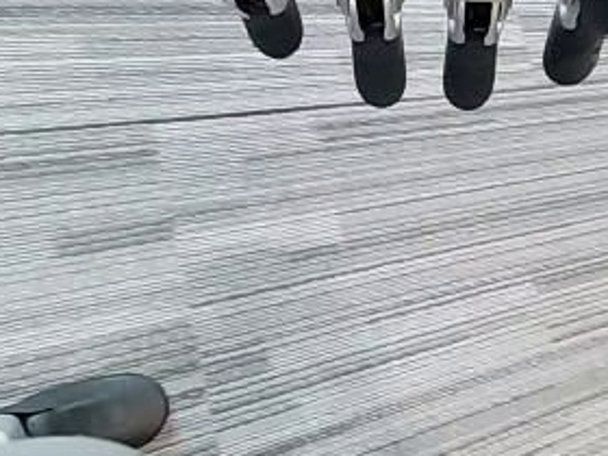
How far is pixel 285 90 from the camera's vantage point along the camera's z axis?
627 mm

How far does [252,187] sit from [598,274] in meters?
0.375

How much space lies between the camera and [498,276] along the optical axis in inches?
25.87

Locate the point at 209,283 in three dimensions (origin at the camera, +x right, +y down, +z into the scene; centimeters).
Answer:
(-7.5, 4.5, 59.5)

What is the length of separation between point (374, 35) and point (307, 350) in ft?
1.501

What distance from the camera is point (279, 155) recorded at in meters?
0.619

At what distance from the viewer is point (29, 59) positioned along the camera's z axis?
23.35 inches

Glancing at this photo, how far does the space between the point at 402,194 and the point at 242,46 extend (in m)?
0.199

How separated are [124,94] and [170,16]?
0.080 metres

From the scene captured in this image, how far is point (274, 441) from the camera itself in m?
0.589

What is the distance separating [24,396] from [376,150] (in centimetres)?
34.1

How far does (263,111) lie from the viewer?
0.620 meters

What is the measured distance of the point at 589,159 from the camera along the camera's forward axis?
70.9 cm

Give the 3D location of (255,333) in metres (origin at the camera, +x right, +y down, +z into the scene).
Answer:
(-0.038, 0.087, 0.596)

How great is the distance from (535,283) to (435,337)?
0.409 feet

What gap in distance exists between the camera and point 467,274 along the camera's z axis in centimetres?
64.9

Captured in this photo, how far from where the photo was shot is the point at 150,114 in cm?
60.3

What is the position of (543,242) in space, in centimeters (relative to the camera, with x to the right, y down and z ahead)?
(24.8, 1.6, 67.7)
